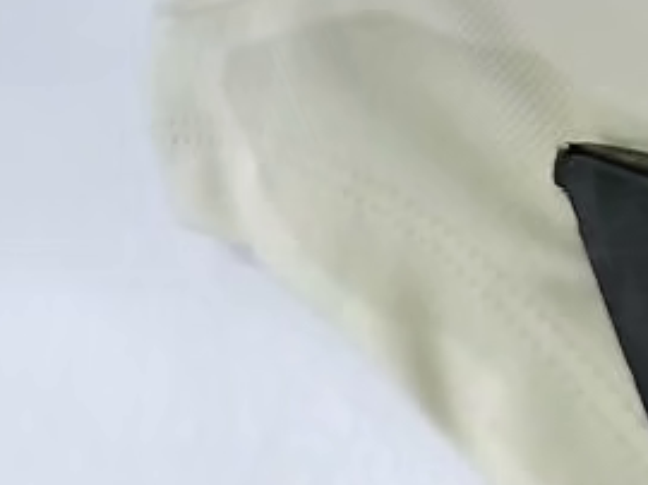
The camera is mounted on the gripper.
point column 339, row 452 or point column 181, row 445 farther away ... point column 181, row 445
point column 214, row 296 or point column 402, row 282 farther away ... point column 214, row 296
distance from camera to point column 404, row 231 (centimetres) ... 13.0
